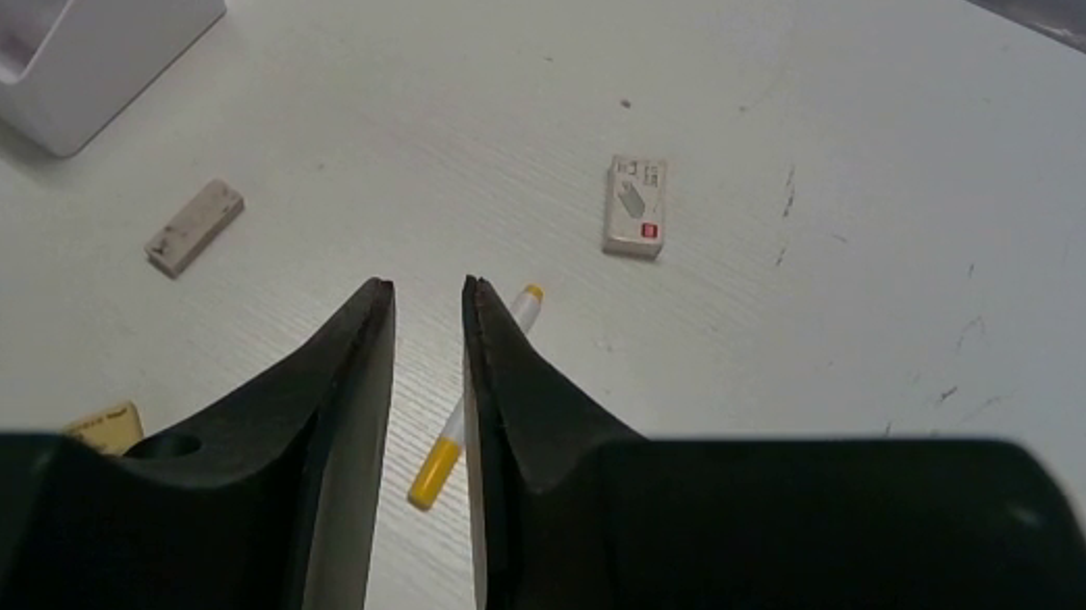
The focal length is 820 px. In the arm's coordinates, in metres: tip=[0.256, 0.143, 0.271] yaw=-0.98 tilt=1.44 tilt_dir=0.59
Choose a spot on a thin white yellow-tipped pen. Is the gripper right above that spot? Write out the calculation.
Thin white yellow-tipped pen: at (427, 486)
Where the gripper would land: (420, 541)
Error right in the picture ≈ 0.002 m
Error up in the picture ≈ 0.023 m
Picture right, in the arm's axes = (cos(yaw), sin(yaw)) = (cos(-0.98), sin(-0.98)) = (0.557, -0.830)
Picture up, in the arm's axes = (-sin(yaw), cos(yaw)) = (0.830, 0.557)
Move = error right × picture right + error up × picture up = 0.002 × (0.557, -0.830) + 0.023 × (0.830, 0.557) = (0.020, 0.011) m
New position = tip + move = (0.256, 0.143) + (0.020, 0.011) = (0.276, 0.154) m
Length of the move = √(0.020² + 0.011²) = 0.023 m
Lined up (within 0.02 m)? 0.023 ≥ 0.02, so no
